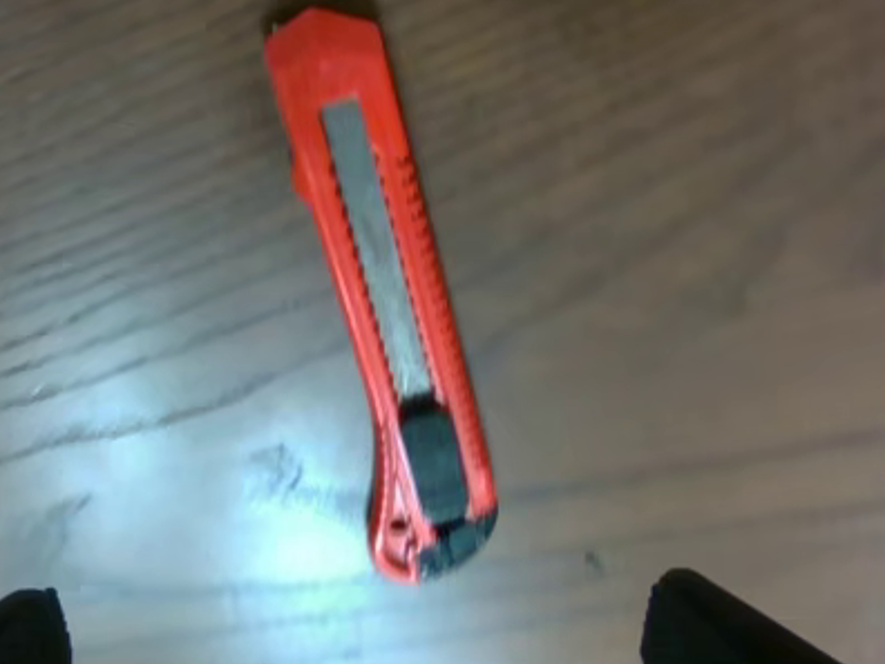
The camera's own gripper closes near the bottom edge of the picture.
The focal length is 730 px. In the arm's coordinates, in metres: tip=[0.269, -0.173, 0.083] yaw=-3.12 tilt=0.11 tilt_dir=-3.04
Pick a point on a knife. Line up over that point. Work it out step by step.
Knife: at (383, 314)
Going straight down, the gripper lands at: (302, 359)
Error right in the image ~ 0.018 m
Error up in the image ~ 0.015 m
Image right, in the arm's axes = (cos(yaw), sin(yaw)) = (cos(-3.12), sin(-3.12)) = (-1.000, -0.022)
Image up, in the arm's axes = (-sin(yaw), cos(yaw)) = (0.022, -1.000)
Move = error right * image right + error up * image up = 0.018 * (-1.000, -0.022) + 0.015 * (0.022, -1.000) = (-0.018, -0.015) m
Goal = tip + move = (0.269, -0.173) + (-0.018, -0.015) = (0.251, -0.188) m
Length of the move = sqrt((-0.018)**2 + (-0.015)**2) = 0.023 m
Lined up already (within 0.02 m)? 0.023 >= 0.02, so no
